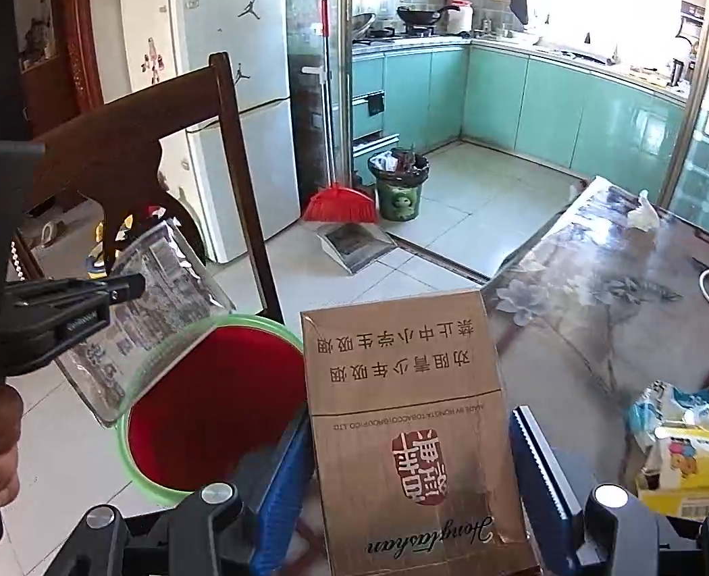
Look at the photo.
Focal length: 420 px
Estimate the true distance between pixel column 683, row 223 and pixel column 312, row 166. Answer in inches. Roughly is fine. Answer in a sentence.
A string stretched from pixel column 683, row 223 to pixel column 312, row 166 would measure 61 in.
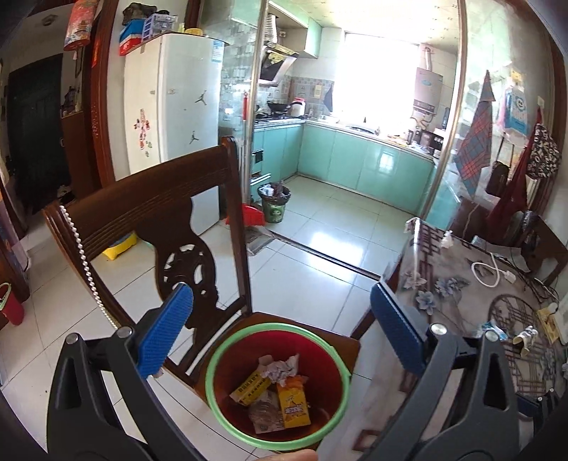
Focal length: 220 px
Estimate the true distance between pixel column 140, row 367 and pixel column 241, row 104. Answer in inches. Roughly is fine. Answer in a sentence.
A string stretched from pixel column 140, row 367 to pixel column 241, row 104 would measure 62 in.
